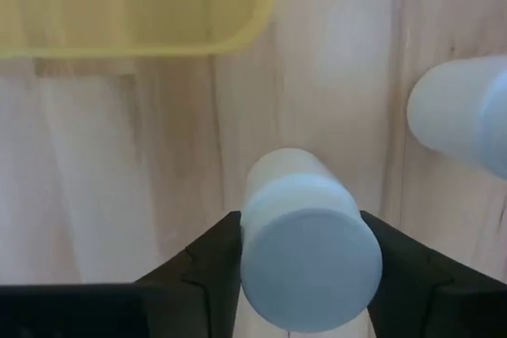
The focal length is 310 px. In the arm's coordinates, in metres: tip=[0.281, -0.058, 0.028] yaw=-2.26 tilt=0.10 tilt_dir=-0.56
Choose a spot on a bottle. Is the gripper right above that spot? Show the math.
Bottle: pixel (310, 258)
Where the gripper would land: (299, 223)
Offset right in the picture ≈ 0.000 m
Offset up in the picture ≈ 0.006 m (as if seen from straight overhead; perspective puts the point's pixel below the landing spot)
Picture right, in the arm's axes = (cos(yaw), sin(yaw)) = (cos(-2.26), sin(-2.26)) = (-0.636, -0.772)
Picture up, in the arm's axes = (-sin(yaw), cos(yaw)) = (0.772, -0.636)
Move = offset right × picture right + offset up × picture up = 0.000 × (-0.636, -0.772) + 0.006 × (0.772, -0.636) = (0.005, -0.004) m
Target = tip + move = (0.281, -0.058) + (0.005, -0.004) = (0.286, -0.062) m
Distance to move = √(0.005² + (-0.004)²) = 0.006 m
Lined up (within 0.02 m)? 0.006 < 0.02, so yes
